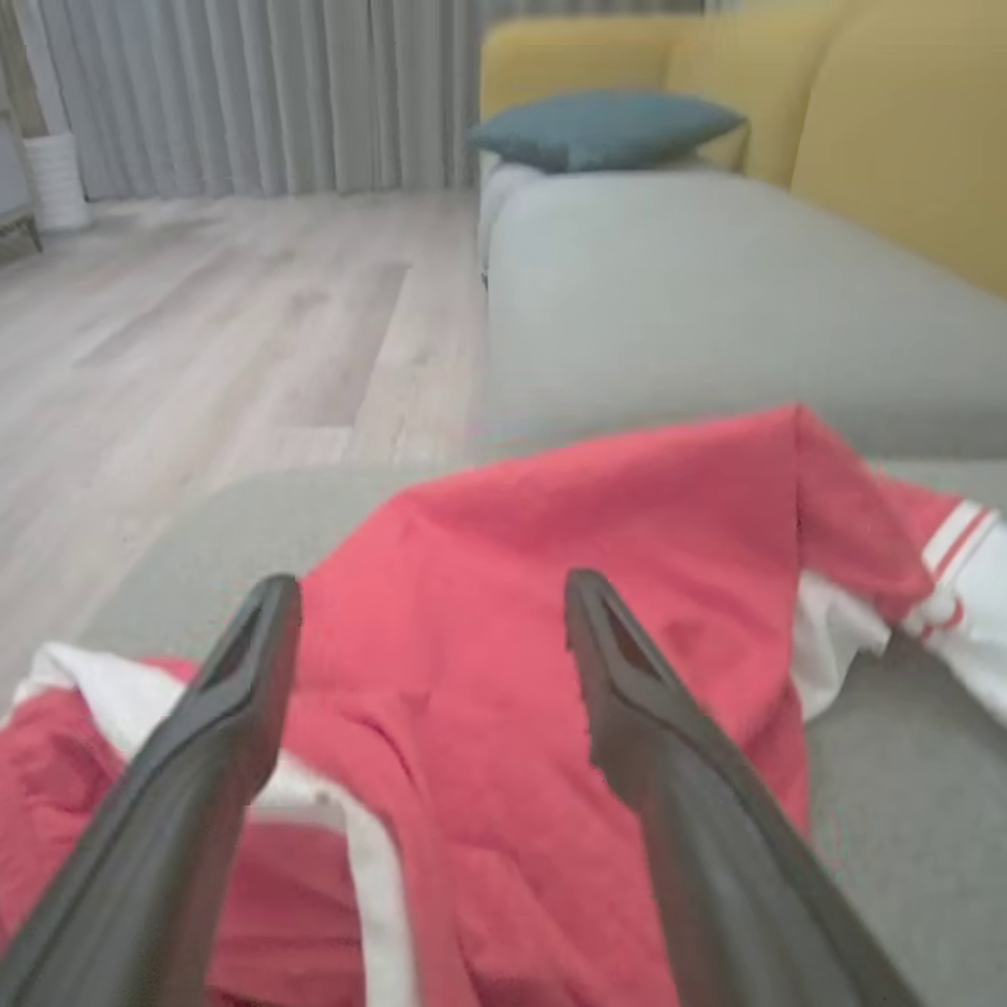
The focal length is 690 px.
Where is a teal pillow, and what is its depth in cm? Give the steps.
Location: (588, 130)
Edge pixels: (472, 138), (742, 120)
Size in pixels = √((742 − 472)² + (138 − 120)²) = 271 px
True size ≈ 62.0 cm
Distance = focal length × true size ÷ size in pixels = 690 × 62.0 ÷ 271 = 157.9 cm
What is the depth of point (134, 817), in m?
0.07
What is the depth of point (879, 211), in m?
1.05
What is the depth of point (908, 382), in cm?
56.0
